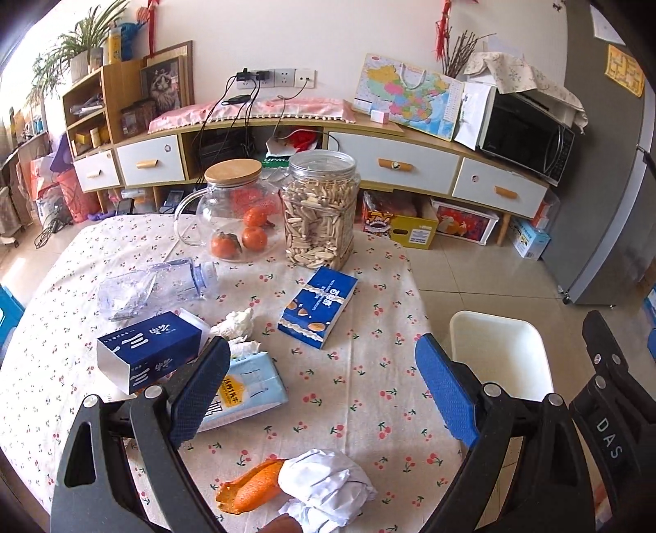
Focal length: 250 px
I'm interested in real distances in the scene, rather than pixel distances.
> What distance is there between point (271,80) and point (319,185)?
about 0.923 m
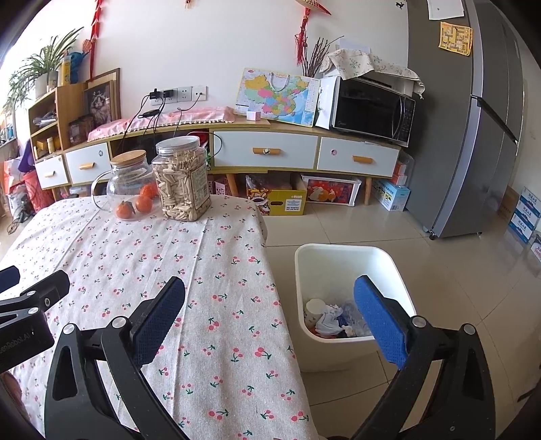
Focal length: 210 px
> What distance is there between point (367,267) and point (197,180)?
about 0.423 m
